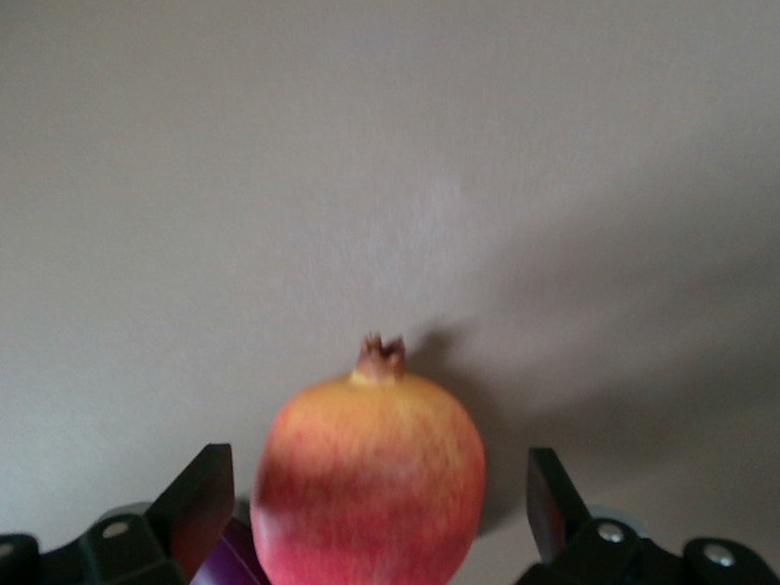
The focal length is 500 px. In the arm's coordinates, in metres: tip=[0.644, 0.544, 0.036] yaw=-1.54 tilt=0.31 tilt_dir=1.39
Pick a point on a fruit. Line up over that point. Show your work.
Fruit: at (371, 474)
Going straight down, the gripper lands at: (384, 458)
Error right in the image ≈ 0.007 m (as if seen from straight overhead; perspective puts the point's pixel left of the landing spot)
Error up in the image ≈ 0.008 m (as if seen from straight overhead; perspective puts the point's pixel below the landing spot)
Image right, in the arm's axes = (cos(yaw), sin(yaw)) = (cos(-1.54), sin(-1.54)) = (0.031, -1.000)
Image up, in the arm's axes = (-sin(yaw), cos(yaw)) = (1.000, 0.031)
Move = error right · image right + error up · image up = 0.007 · (0.031, -1.000) + 0.008 · (1.000, 0.031) = (0.008, -0.007) m
Target = tip + move = (0.644, 0.544) + (0.008, -0.007) = (0.652, 0.537) m
Length of the move = √(0.008² + (-0.007)²) = 0.011 m
Lined up before the move (within 0.02 m)? 0.011 < 0.02, so yes
